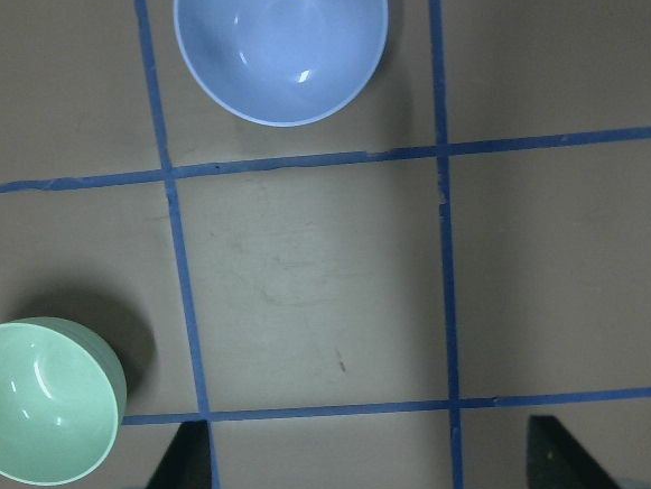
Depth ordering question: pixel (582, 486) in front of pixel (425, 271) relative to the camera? Yes
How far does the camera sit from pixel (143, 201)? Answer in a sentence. Pixel (143, 201) sits about 47.4 centimetres away.
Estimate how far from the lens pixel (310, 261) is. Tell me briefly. Maybe 47.9 centimetres.
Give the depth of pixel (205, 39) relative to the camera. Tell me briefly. Approximately 38.9 centimetres.
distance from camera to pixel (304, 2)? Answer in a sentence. I'd say 41.5 centimetres.
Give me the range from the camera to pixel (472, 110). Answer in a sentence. The camera is 43.7 centimetres from pixel (472, 110).
